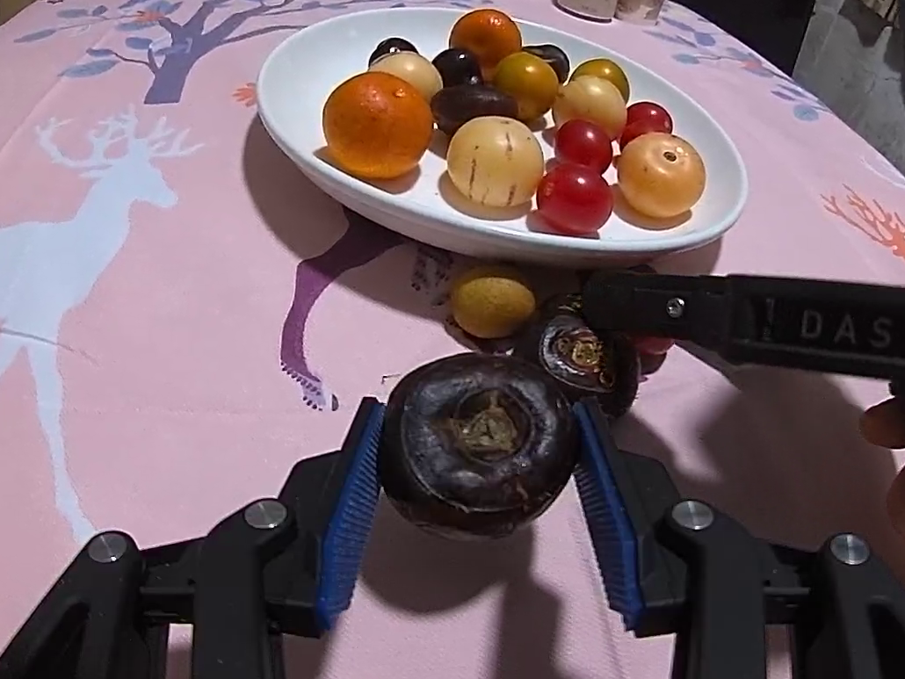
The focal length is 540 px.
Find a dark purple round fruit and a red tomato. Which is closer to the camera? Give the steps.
Dark purple round fruit: pixel (458, 68), depth ≈ 27.7 cm
Red tomato: pixel (575, 198), depth ≈ 21.1 cm
Compare the depths: 21.1 < 27.7
Answer: red tomato
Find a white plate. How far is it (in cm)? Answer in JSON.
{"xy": [301, 72], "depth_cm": 26.4}
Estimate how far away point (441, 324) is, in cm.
19.3
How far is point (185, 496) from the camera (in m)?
0.13
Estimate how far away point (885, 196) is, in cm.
36.0
